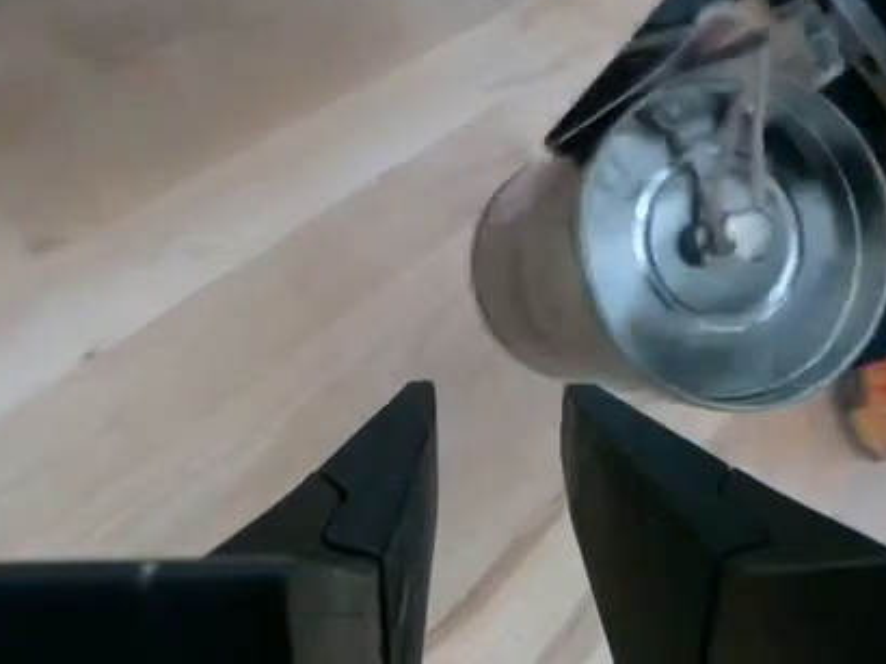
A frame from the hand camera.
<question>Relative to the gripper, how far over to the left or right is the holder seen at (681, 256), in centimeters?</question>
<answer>Looks like 4.9 cm right.</answer>
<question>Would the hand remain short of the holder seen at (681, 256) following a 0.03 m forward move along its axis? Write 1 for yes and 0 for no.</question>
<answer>1</answer>
